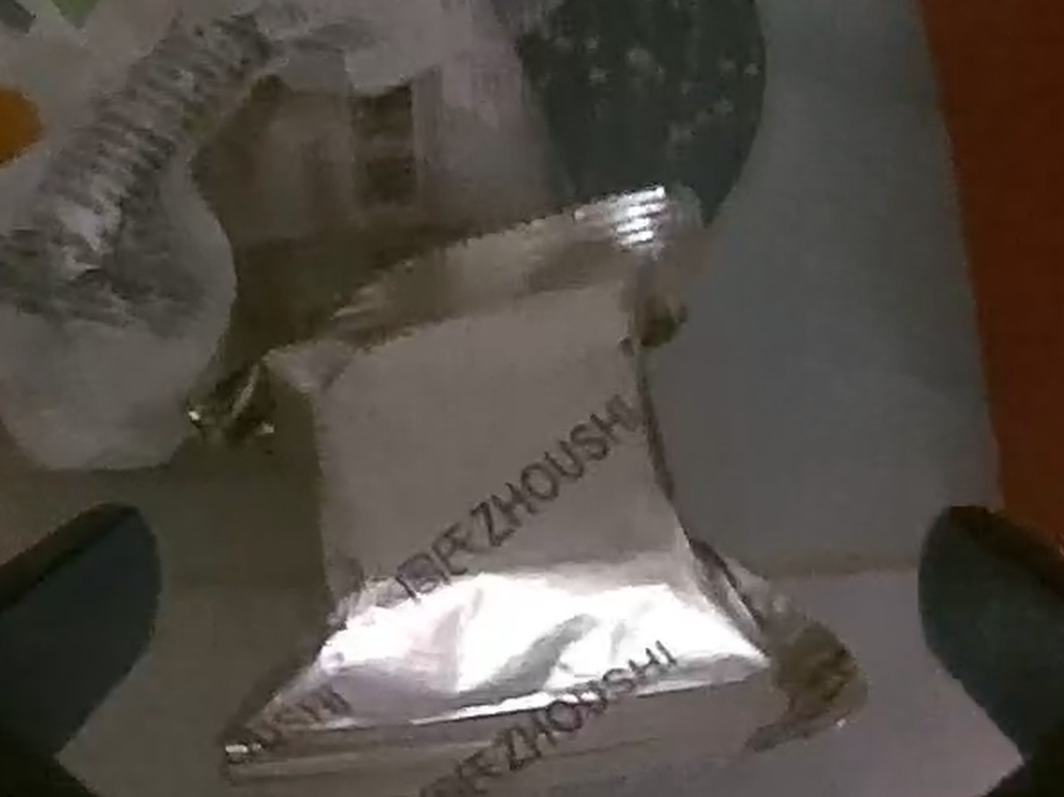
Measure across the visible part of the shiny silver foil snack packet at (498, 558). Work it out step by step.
Physical span ≈ 8.3 cm
Opposite edges: (419, 259), (559, 784)
Span in pixels = √((559 − 419)² + (784 − 259)²) = 543 px
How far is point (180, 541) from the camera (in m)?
0.251
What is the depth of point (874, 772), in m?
0.221
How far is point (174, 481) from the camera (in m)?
0.260
